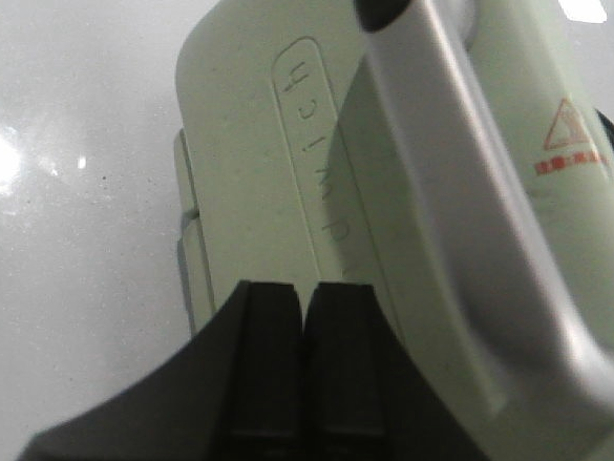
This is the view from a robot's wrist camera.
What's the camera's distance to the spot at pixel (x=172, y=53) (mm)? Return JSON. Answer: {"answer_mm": 370}
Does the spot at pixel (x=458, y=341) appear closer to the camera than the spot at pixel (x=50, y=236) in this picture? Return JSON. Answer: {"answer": true}
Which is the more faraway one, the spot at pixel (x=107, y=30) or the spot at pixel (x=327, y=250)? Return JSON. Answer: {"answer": "spot at pixel (x=107, y=30)"}
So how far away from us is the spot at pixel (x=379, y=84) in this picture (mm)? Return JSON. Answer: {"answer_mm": 122}
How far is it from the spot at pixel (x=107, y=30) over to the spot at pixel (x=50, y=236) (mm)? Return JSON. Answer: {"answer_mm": 152}
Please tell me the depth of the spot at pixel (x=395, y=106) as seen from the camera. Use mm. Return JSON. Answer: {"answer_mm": 119}
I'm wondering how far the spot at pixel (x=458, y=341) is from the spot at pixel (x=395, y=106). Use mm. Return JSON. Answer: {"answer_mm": 64}
